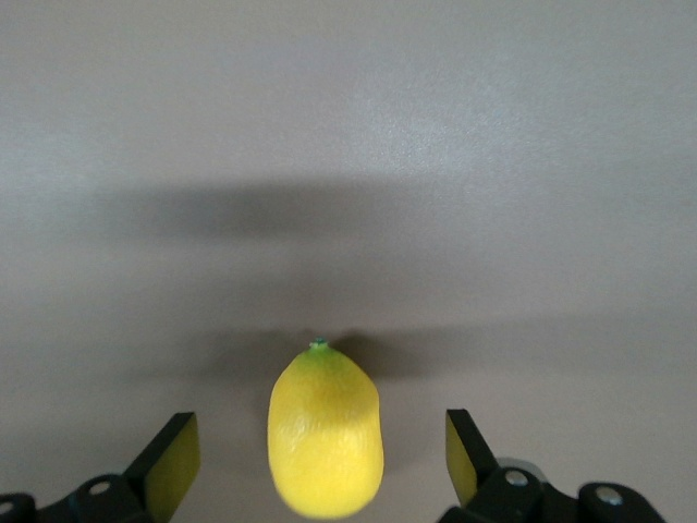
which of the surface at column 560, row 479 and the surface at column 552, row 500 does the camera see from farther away Between the surface at column 560, row 479 and the surface at column 552, row 500, the more distant from the lens is the surface at column 560, row 479.
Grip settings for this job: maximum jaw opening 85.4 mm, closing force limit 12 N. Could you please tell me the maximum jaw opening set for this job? The maximum jaw opening is set to 85.4 mm.
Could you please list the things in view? A lemon, two gripper jaws, a grey surface.
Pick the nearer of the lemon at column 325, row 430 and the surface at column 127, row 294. Of the lemon at column 325, row 430 and the surface at column 127, row 294, the shallower in depth is the lemon at column 325, row 430.
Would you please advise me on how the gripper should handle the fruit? Close the jaws gently and evenly on both sides so it isn't squashed or bruised.
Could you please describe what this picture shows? A yellow lemon stands between the two black, yellow-padded jaws of an open gripper, against a plain grey surface.
